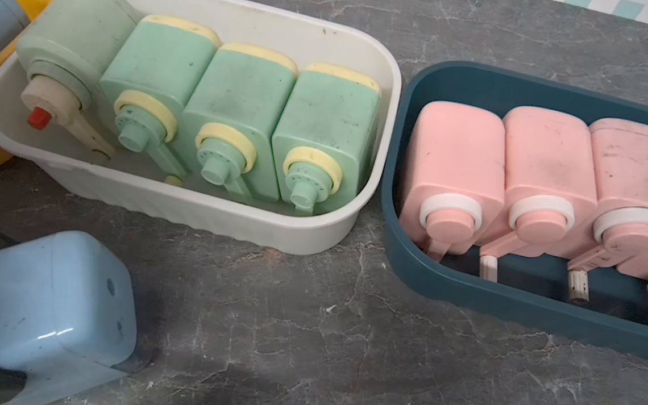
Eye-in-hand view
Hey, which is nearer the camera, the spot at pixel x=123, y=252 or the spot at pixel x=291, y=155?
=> The spot at pixel x=291, y=155.
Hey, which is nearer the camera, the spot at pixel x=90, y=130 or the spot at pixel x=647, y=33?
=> The spot at pixel x=90, y=130.
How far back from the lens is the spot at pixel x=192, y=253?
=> 10.7 inches.
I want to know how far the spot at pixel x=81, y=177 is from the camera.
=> 9.4 inches.
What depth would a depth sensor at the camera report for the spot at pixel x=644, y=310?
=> 9.8 inches.
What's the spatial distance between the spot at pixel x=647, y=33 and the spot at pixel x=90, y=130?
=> 22.4 inches.
